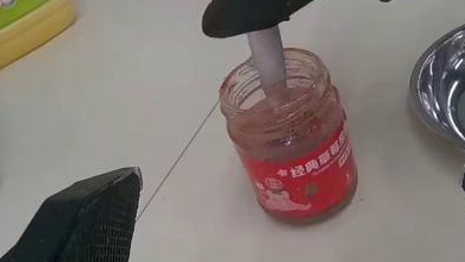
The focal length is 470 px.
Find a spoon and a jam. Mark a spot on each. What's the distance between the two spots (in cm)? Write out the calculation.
Spoon: at (270, 64), depth ≈ 21.4 cm
Jam: at (289, 141), depth ≈ 21.3 cm
Offset across the image ≈ 3.6 cm
Depth offset = 21.4 - 21.3 = 0.1 cm
Total distance = √(offset across the image² + depth offset²) = √(3.6² + 0.1²) = 3.6 cm
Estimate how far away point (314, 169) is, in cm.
22.7
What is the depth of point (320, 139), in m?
0.220
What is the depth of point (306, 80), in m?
0.219
